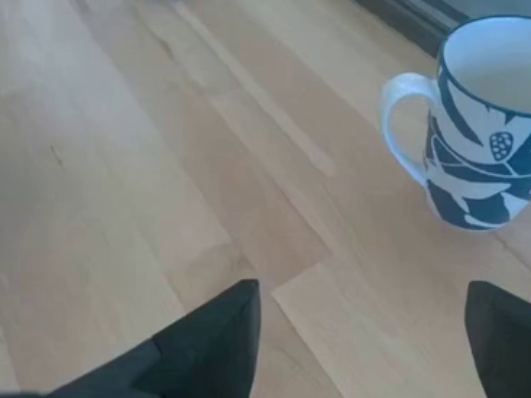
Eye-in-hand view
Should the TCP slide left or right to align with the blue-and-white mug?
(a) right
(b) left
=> (a)
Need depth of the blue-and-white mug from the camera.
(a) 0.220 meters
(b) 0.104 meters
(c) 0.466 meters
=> (a)
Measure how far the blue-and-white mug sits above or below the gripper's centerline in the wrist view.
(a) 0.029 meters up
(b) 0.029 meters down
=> (a)
